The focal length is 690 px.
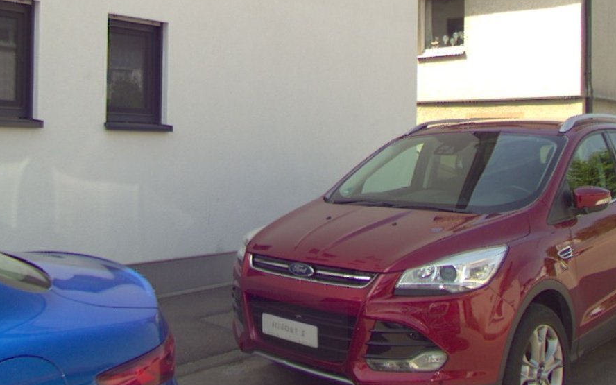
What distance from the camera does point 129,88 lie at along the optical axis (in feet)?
20.4

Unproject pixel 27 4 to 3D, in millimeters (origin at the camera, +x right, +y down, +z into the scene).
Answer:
(-2322, -1491, 5352)

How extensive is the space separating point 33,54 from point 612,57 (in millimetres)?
12506

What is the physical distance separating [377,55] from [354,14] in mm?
622

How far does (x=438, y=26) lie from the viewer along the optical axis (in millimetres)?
19114

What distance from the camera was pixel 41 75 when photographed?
5365 millimetres

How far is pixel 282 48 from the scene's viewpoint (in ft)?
24.8

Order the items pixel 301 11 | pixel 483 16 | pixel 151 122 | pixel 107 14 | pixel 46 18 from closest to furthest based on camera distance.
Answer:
1. pixel 46 18
2. pixel 107 14
3. pixel 151 122
4. pixel 301 11
5. pixel 483 16

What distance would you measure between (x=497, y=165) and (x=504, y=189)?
0.32m

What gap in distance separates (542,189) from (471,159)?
1488 mm

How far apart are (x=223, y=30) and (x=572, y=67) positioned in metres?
9.04

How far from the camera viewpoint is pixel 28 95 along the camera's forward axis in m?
5.39

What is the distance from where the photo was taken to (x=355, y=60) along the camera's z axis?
8525mm

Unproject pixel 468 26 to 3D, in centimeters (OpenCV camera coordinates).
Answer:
(332, -338, 1500)

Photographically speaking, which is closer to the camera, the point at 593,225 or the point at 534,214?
the point at 534,214

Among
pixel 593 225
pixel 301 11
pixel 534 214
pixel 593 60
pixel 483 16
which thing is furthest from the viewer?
pixel 483 16

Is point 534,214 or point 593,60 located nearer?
point 534,214

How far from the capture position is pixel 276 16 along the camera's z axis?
24.3 feet

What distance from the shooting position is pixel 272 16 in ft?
24.2

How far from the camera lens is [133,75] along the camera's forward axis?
6227 mm

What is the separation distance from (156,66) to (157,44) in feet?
0.67

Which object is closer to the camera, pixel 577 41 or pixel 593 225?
pixel 593 225

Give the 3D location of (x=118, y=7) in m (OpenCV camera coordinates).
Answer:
(-1.69, -1.58, 5.89)
